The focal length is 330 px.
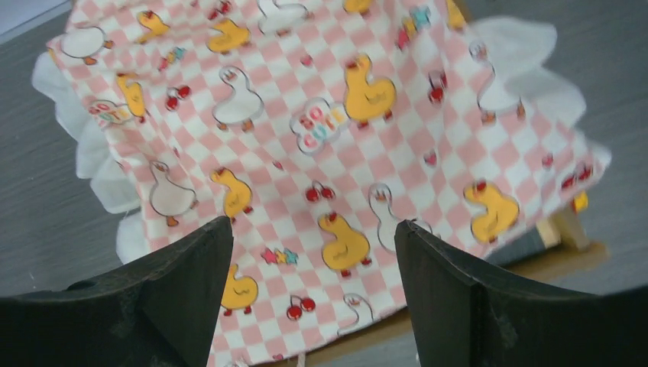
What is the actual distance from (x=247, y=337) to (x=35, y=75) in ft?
1.141

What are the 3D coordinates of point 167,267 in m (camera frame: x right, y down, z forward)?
(-0.041, 0.022, 0.089)

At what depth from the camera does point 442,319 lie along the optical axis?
94 mm

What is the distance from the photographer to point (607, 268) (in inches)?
13.37

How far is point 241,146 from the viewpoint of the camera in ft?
0.881

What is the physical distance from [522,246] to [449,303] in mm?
190

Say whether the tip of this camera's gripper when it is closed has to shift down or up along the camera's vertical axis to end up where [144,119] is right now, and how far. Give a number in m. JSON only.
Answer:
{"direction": "up", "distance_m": 0.078}

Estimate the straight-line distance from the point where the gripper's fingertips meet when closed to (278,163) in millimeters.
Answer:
124

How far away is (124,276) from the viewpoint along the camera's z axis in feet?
0.274

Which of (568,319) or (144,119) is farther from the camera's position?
(144,119)

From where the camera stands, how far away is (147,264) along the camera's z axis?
9.2 centimetres

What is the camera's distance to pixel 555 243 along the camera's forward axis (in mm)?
232

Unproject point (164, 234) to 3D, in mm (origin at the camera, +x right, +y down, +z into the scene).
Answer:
(-128, 38, 271)

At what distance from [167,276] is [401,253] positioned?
0.294ft

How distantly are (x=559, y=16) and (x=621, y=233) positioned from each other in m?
0.245

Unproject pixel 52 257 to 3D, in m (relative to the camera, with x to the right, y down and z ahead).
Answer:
(-0.394, 0.102, 0.481)

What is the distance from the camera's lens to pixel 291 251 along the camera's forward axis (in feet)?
0.872

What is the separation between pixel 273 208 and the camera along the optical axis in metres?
0.268

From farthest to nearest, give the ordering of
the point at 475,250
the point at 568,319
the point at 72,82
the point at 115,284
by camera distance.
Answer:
the point at 72,82 → the point at 475,250 → the point at 115,284 → the point at 568,319

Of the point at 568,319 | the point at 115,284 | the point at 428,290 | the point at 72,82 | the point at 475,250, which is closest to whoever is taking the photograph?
the point at 568,319

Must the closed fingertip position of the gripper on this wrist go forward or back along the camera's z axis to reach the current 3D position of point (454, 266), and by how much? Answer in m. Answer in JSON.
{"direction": "back", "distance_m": 0.059}

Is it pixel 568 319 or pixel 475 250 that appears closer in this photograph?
pixel 568 319

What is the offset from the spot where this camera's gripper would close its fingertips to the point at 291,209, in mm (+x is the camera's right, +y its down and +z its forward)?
(-20, -1, 116)

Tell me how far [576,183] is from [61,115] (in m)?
0.445

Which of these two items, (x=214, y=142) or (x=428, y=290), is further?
(x=214, y=142)

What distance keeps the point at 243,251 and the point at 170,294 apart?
0.622ft

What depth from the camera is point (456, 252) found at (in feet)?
0.339
